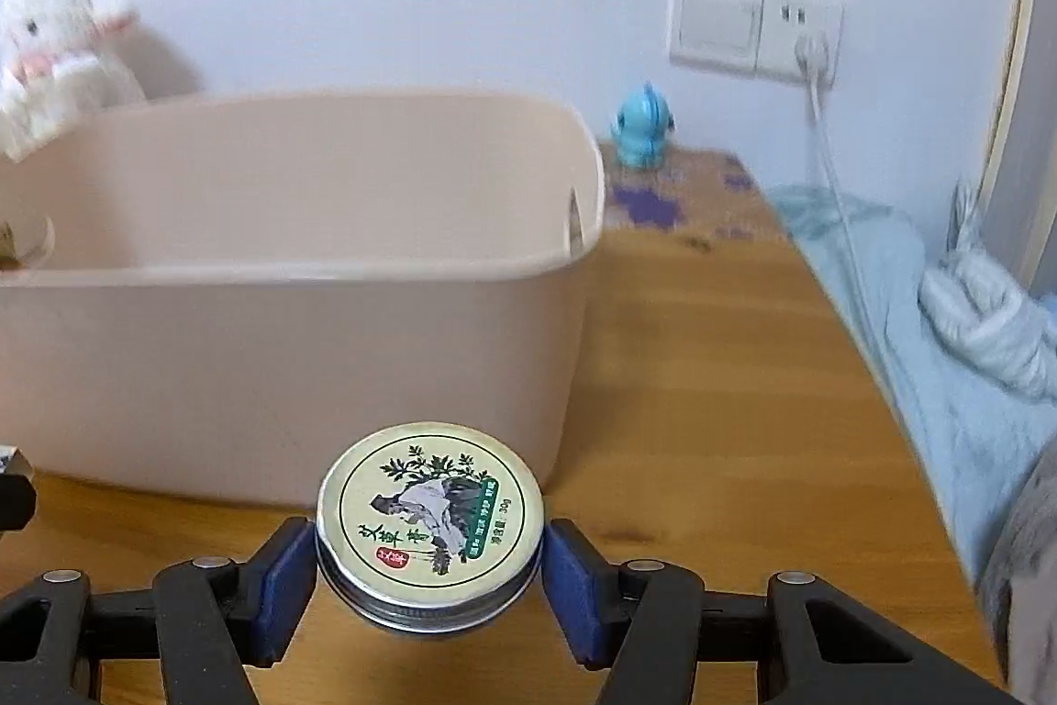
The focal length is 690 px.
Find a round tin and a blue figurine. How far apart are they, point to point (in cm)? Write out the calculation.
Round tin: pixel (428, 520), depth ≈ 13.7 cm
Blue figurine: pixel (643, 123), depth ≈ 54.2 cm
Difference in the image plane ≈ 31.1 cm
Depth difference = 54.2 - 13.7 = 40.5 cm
Total distance = √(difference in the image plane² + depth difference²) = √(31.1² + 40.5²) = 51.1 cm
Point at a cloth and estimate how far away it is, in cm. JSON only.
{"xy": [974, 434], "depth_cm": 39.4}
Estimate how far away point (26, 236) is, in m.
0.332
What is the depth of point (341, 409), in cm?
22.1
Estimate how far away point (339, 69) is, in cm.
61.4
